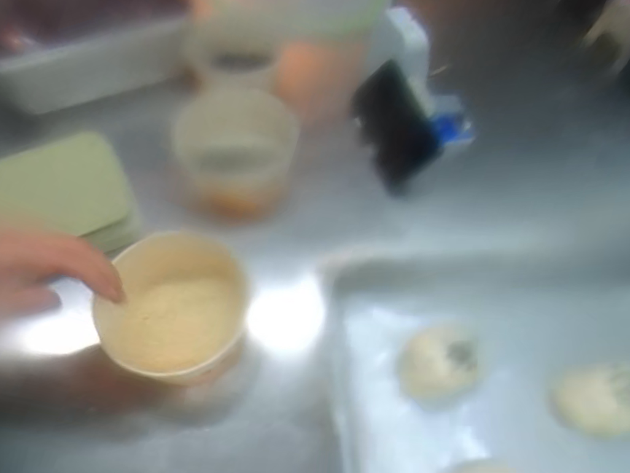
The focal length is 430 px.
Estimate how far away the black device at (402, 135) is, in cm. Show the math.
Opposite edges: (365, 80), (417, 173)
Actual span: about 13.7 cm
Apparent span = sqrt((417 - 365)^2 + (173 - 80)^2) = 107 px
Distance = focal length * actual span / apparent span = 430 * 13.7 / 107 = 55.1 cm
